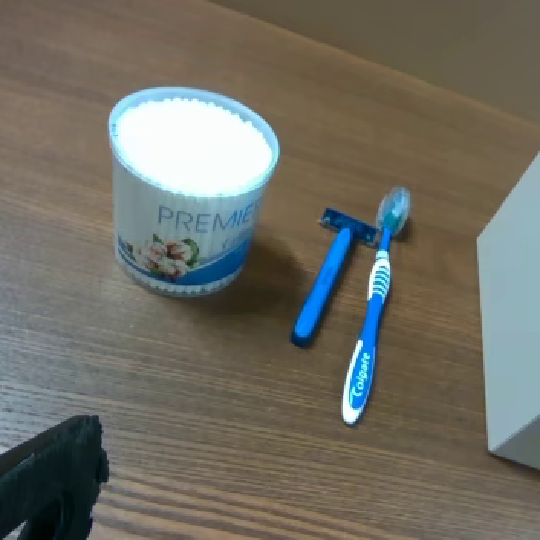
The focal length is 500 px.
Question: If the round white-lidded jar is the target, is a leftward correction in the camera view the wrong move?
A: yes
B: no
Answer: B: no

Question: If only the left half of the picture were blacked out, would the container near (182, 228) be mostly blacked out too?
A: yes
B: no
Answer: A: yes

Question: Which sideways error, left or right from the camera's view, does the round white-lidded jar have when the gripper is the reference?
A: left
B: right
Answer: A: left

